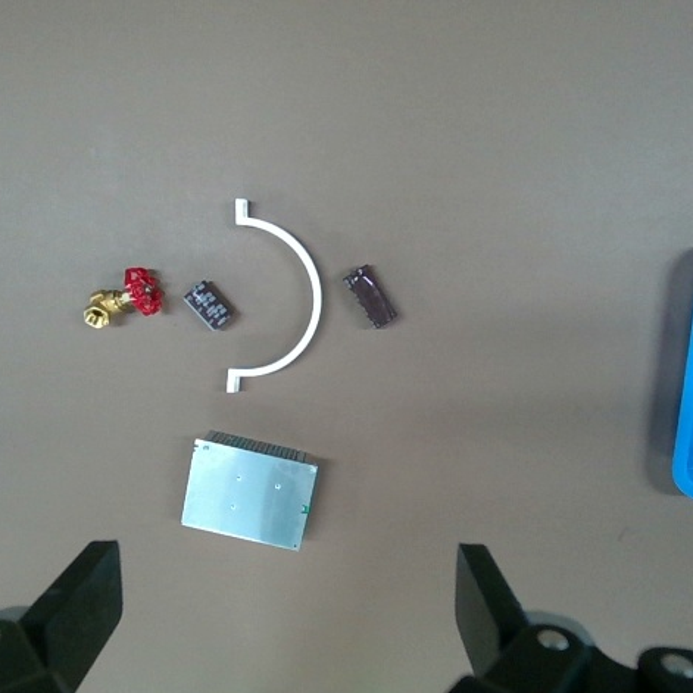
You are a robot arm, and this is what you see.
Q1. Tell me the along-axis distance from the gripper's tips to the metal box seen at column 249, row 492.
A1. 0.424 m.

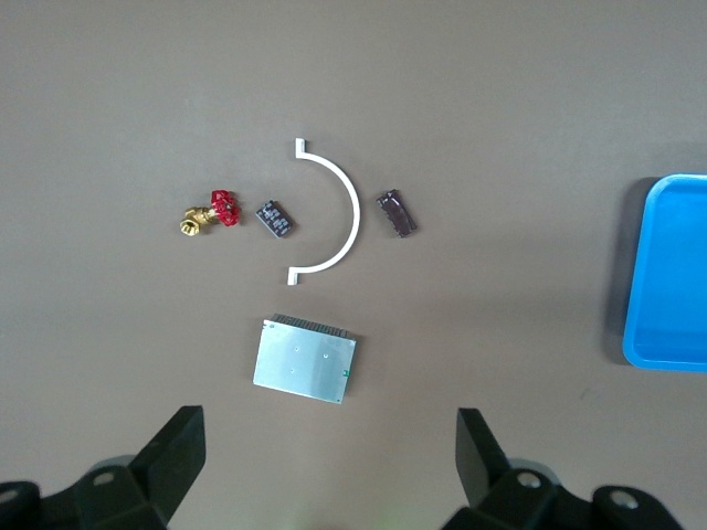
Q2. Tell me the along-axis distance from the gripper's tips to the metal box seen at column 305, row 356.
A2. 0.425 m.

